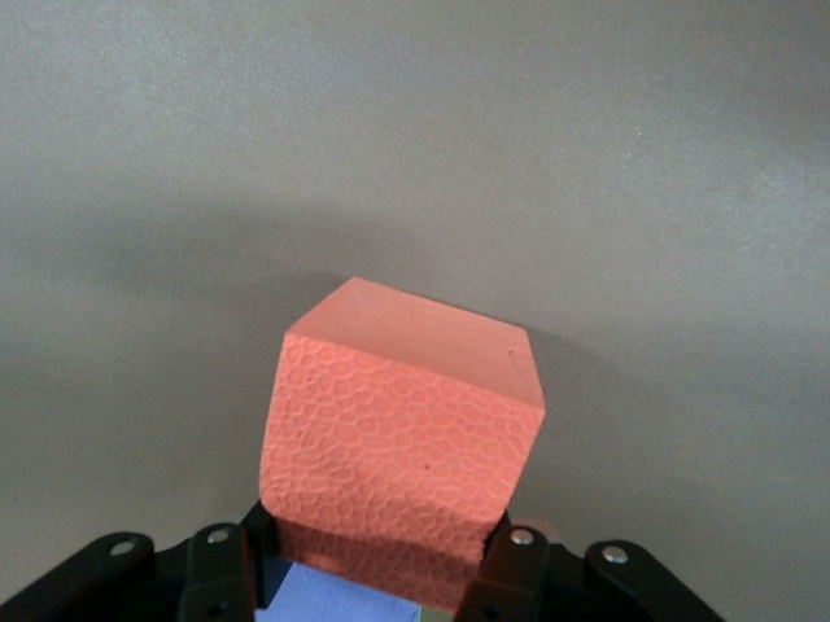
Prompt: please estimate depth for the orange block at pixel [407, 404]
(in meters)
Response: That's 0.104m.

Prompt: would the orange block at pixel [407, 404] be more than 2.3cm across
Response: Yep.

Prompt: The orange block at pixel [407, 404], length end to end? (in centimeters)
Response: I'd say 8.0cm.

